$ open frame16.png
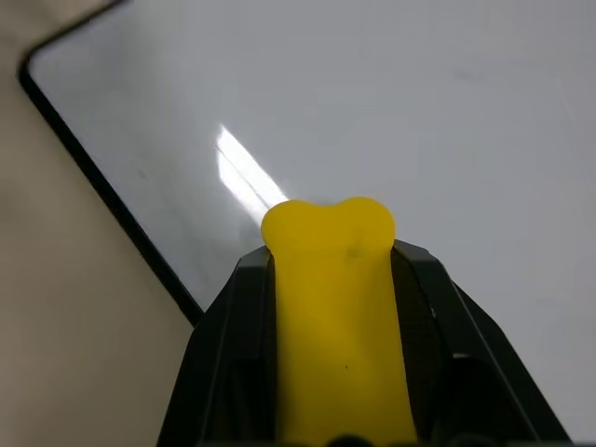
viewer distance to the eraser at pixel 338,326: 82 mm
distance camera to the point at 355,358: 79 mm
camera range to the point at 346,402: 75 mm
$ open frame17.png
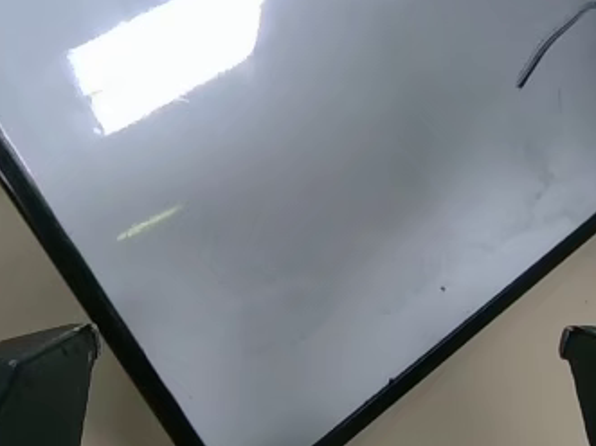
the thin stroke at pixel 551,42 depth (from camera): 188 mm
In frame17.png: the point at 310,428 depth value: 151 mm
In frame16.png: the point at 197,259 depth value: 120 mm
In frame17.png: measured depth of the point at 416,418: 167 mm
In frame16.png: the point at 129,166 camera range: 129 mm
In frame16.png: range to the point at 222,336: 64 mm
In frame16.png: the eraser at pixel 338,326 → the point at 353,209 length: 29 mm
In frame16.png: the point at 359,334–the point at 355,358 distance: 5 mm
